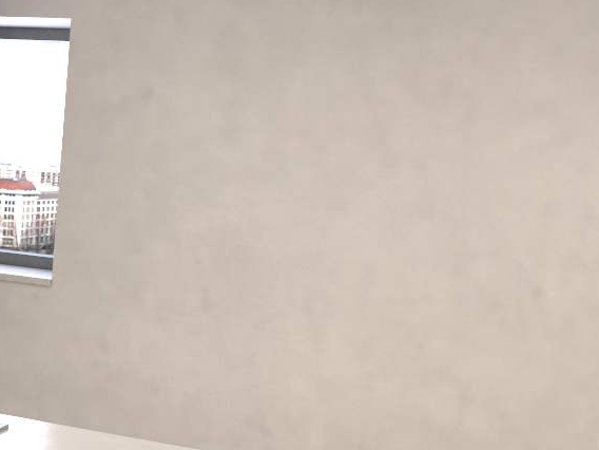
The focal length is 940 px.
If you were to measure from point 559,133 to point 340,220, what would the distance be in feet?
3.57

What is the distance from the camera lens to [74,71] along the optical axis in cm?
494

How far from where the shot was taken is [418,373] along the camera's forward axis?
458cm

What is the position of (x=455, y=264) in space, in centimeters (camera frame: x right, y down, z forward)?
(73, 18, 452)

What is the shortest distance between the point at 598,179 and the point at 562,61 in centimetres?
56

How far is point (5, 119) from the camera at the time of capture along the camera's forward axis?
18.1ft

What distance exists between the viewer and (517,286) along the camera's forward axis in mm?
4462

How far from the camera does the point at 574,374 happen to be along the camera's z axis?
4.42 metres

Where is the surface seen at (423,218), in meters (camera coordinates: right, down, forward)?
(0.59, -0.03, 4.55)

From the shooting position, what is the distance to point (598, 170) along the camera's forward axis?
4.37 meters

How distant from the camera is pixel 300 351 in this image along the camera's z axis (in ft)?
15.4

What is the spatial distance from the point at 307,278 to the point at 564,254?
3.95 feet

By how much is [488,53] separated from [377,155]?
0.70 m

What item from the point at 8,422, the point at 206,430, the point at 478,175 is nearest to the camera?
the point at 8,422

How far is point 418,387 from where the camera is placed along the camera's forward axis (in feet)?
15.0

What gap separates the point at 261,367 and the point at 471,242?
3.98ft

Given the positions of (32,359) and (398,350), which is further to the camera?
(32,359)

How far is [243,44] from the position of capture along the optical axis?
4.72 meters

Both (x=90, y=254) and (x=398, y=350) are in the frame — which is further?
(x=90, y=254)

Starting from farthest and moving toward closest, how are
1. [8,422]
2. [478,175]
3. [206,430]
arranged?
[206,430]
[478,175]
[8,422]

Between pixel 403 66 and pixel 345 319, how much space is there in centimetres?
126

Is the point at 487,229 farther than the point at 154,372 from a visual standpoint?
No

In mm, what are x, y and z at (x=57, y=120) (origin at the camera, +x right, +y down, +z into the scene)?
(-1436, -616, 5436)
